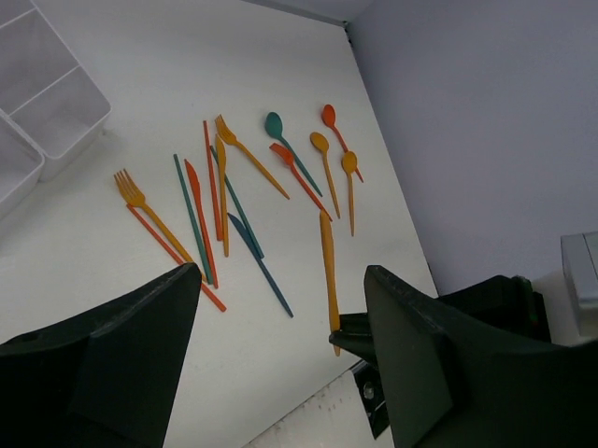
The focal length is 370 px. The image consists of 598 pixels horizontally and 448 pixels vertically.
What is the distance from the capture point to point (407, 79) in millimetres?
849

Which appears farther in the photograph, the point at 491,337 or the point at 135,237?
the point at 135,237

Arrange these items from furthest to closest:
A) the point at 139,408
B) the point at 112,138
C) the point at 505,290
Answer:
the point at 112,138
the point at 505,290
the point at 139,408

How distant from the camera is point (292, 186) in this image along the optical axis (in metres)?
0.64

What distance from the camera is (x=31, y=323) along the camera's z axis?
1.190ft

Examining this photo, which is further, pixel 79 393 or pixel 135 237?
pixel 135 237

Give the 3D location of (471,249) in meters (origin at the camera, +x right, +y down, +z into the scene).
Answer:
(0.399, 0.045, 0.824)

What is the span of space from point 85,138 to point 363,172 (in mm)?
543

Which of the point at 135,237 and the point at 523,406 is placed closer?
the point at 523,406

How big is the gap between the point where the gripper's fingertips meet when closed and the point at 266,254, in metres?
0.42

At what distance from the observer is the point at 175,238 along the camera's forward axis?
47.4cm

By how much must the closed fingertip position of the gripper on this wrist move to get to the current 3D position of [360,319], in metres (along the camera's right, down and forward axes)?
(0.051, 0.047, 0.108)

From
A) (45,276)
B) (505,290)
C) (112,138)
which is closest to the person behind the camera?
(505,290)

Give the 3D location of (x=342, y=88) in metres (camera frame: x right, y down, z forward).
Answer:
(0.104, -0.314, 0.808)

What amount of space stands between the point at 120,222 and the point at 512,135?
72.7cm

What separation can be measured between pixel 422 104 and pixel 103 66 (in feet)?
2.16

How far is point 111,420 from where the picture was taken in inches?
3.14

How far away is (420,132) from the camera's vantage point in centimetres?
85.3

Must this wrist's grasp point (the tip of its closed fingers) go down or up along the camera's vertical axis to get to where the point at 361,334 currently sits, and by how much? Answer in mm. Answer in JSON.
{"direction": "down", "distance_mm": 56}

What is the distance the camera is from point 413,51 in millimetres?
827

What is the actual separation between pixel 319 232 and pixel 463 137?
0.41 meters

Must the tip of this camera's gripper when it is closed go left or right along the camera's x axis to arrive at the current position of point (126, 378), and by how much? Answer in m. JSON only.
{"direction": "left", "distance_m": 0.035}

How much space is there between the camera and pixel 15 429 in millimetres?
57

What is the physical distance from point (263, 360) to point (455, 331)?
1.566 feet

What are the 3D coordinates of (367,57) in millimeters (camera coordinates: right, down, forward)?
(181, -432, 909)

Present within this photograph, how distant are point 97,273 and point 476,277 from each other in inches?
30.06

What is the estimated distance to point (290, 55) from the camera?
72.1cm
